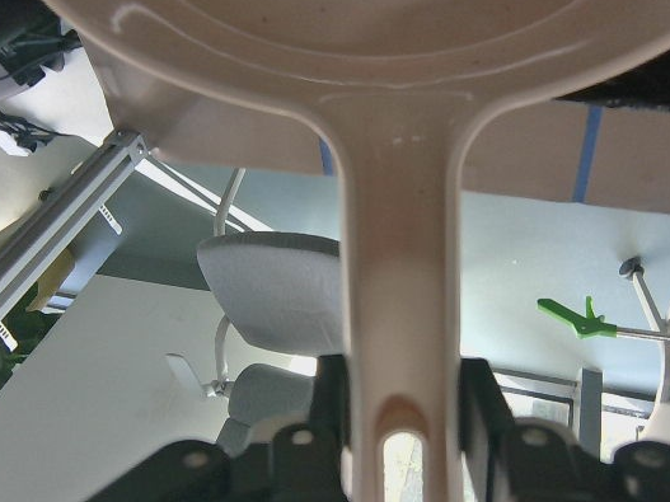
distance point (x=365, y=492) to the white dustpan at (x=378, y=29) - 13 centimeters
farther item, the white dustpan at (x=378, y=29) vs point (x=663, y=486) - the white dustpan at (x=378, y=29)
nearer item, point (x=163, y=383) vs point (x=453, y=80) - point (x=453, y=80)
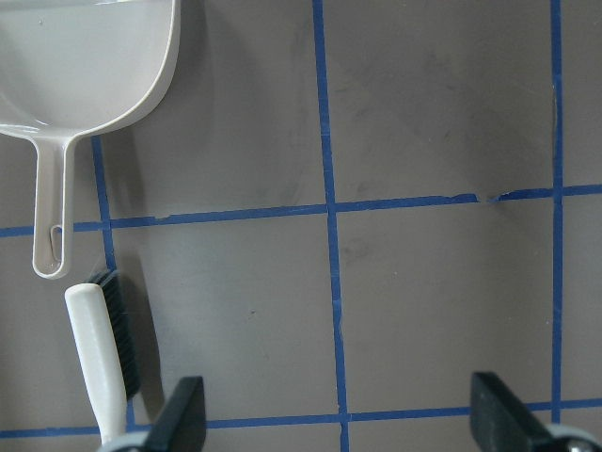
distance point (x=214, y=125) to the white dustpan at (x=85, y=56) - 15 centimeters
